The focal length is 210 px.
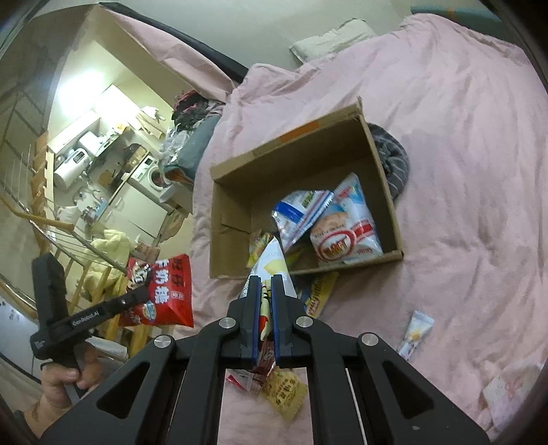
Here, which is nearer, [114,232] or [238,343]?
[238,343]

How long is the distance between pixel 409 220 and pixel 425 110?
0.945 feet

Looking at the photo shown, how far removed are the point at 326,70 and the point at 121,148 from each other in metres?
3.10

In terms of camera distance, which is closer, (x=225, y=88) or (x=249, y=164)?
(x=249, y=164)

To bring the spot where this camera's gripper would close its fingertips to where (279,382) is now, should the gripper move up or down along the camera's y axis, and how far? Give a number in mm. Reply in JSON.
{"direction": "down", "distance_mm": 158}

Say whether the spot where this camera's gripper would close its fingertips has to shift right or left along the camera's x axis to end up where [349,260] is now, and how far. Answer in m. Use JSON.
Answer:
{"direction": "right", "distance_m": 0.106}

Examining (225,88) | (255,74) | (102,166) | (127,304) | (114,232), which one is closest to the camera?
(127,304)

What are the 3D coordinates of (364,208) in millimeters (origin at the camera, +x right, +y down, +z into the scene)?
(126, -25, 248)

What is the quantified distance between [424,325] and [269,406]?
221 millimetres

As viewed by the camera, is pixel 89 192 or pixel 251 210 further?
pixel 89 192

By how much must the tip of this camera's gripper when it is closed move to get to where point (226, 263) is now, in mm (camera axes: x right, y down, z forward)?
(-69, 26, 233)

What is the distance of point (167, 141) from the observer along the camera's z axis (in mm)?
1009

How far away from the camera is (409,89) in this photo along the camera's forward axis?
1.194ft

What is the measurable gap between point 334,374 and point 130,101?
356.3cm

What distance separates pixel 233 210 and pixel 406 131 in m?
0.39

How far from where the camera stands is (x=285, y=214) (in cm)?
30.6

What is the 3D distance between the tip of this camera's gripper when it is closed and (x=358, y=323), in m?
0.17

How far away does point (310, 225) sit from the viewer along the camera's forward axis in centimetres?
28.9

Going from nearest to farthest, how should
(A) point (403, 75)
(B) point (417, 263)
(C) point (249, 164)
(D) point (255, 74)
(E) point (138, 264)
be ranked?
(B) point (417, 263) → (E) point (138, 264) → (C) point (249, 164) → (A) point (403, 75) → (D) point (255, 74)

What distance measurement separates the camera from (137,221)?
231.6cm

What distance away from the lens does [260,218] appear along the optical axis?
426mm

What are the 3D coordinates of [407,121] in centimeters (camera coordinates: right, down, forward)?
(30.4, -22.8, 33.4)

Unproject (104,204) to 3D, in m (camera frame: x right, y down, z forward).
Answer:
(-1.976, -0.284, 2.026)

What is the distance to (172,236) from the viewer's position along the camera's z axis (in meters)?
2.25

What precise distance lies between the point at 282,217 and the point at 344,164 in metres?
0.14

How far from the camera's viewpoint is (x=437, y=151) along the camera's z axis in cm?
25.6

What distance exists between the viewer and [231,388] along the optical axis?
25.9 centimetres
